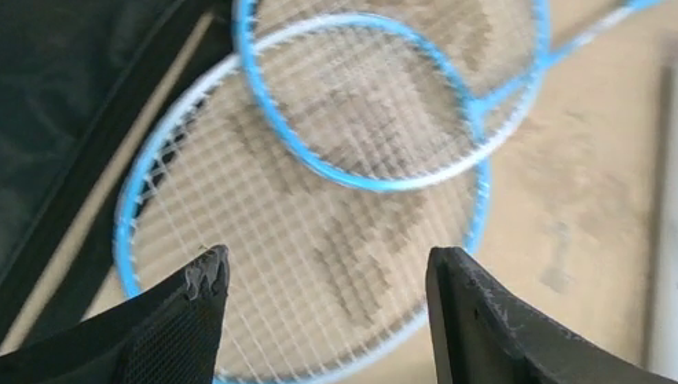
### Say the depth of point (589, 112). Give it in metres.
0.48 m.

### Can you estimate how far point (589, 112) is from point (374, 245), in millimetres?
242 mm.

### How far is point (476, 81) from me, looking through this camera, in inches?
16 in.

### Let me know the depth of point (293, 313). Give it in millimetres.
333 mm.

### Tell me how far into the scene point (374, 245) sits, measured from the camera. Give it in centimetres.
36 cm.

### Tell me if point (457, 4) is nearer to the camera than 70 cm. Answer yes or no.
Yes.

